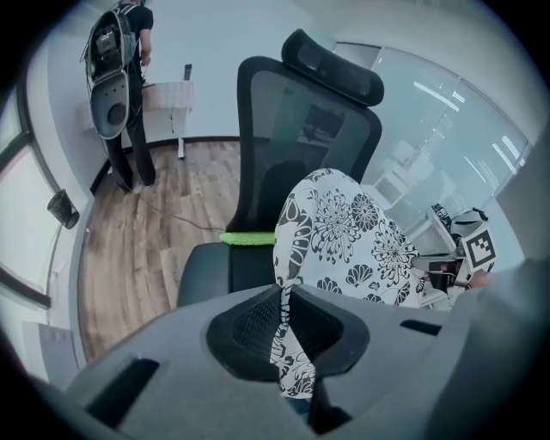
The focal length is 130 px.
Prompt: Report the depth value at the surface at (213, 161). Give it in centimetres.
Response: ~143.4 cm

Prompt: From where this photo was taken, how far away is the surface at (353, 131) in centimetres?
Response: ~34.8 cm

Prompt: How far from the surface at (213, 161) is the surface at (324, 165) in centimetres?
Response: ~153.9 cm

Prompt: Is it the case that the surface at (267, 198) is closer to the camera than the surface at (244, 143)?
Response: No

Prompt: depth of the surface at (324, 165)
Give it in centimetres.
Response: ~37.9 cm

